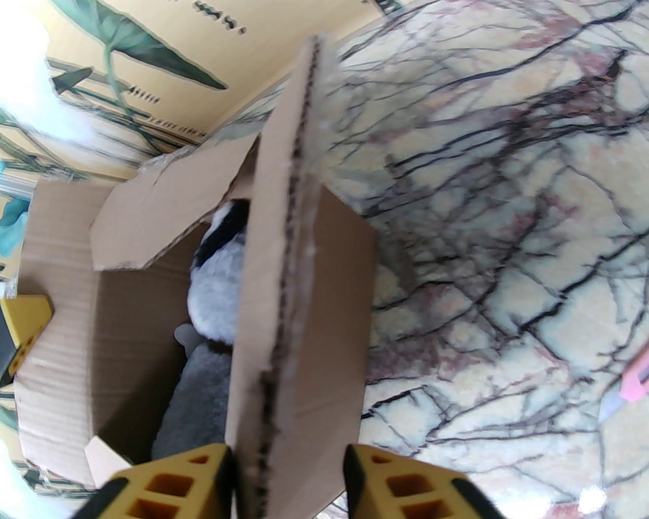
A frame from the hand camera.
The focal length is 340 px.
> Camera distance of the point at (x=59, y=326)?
188 millimetres
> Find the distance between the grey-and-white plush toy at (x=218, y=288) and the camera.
215 millimetres
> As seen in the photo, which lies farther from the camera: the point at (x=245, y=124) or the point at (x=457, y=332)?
The point at (x=245, y=124)
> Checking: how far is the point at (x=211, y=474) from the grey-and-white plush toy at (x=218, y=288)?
152 millimetres
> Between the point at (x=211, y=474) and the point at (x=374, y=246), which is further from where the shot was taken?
The point at (x=374, y=246)
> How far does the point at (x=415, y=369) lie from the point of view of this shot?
229 millimetres
